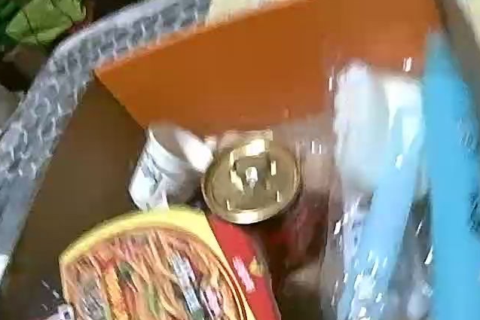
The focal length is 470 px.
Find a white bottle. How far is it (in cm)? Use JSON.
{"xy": [160, 169], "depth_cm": 28.8}
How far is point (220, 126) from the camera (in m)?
0.330
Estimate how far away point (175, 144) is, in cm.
29.8
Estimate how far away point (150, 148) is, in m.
0.294
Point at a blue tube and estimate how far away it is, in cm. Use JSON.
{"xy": [462, 214], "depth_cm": 16.1}
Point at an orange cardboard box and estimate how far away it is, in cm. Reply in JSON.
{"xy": [270, 49], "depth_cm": 26.6}
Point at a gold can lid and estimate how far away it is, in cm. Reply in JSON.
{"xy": [252, 179], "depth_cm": 22.3}
